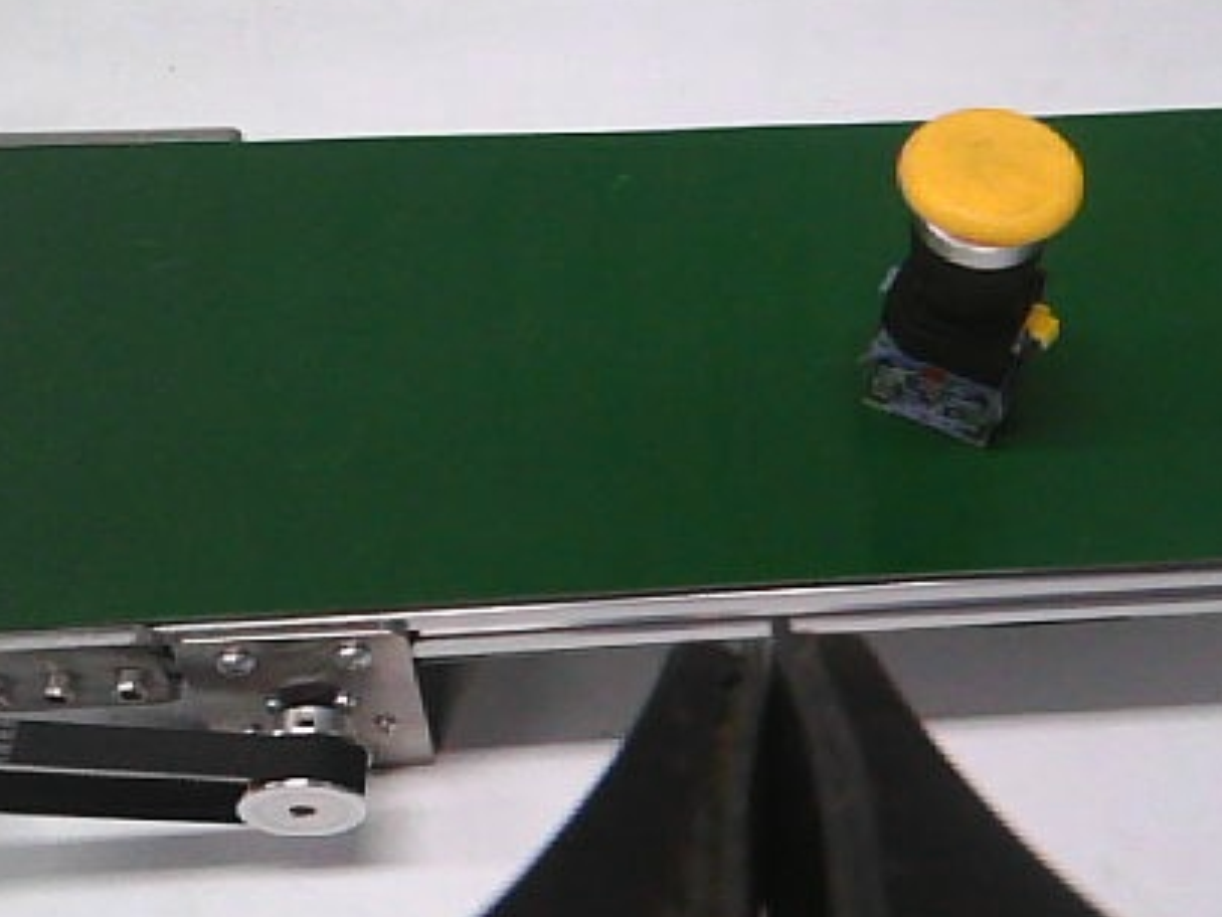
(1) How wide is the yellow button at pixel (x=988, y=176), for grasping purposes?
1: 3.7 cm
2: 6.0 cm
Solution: 1: 3.7 cm
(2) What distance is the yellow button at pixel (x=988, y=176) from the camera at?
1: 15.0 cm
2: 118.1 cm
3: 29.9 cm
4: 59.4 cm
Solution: 3: 29.9 cm
